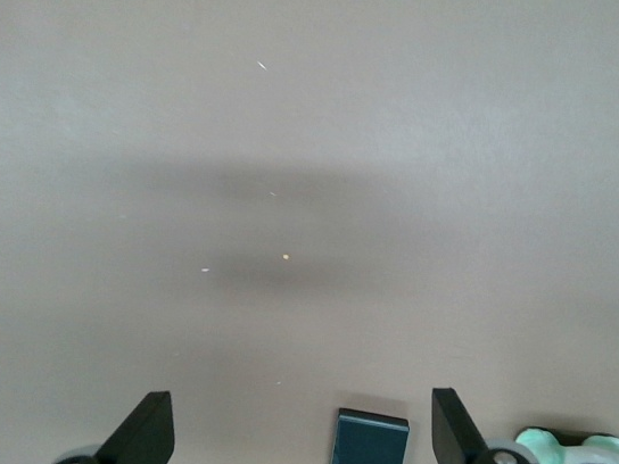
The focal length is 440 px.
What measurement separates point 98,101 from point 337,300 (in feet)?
0.971

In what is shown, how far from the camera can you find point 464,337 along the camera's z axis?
410 mm

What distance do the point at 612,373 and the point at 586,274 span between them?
0.101 meters

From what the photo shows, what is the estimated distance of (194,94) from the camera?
1.351 ft

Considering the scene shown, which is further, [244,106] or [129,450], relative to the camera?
[244,106]

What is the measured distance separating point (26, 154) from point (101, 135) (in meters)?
0.083

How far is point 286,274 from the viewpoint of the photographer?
42.7cm

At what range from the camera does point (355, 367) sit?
0.432 m

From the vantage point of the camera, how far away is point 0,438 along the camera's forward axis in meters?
0.507

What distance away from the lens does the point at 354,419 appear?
0.432m

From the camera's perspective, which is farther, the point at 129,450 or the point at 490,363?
the point at 490,363

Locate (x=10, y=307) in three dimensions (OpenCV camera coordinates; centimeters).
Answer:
(-31.6, 8.0, 47.7)

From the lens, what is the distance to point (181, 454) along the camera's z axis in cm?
47.7

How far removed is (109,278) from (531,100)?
1.421 feet

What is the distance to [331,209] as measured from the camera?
410mm

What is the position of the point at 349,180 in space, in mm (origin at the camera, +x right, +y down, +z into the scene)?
(37, -47, 403)

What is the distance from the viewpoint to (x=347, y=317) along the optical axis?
42.5cm

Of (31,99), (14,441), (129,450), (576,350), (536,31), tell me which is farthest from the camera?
(14,441)

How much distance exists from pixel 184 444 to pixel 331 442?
15.9cm

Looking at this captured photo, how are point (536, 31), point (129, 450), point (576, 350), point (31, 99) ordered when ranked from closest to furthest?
point (129, 450), point (536, 31), point (576, 350), point (31, 99)

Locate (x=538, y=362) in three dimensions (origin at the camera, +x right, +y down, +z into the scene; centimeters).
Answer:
(21.8, 12.4, 40.3)

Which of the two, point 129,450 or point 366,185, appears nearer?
point 129,450

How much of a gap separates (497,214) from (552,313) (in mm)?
107
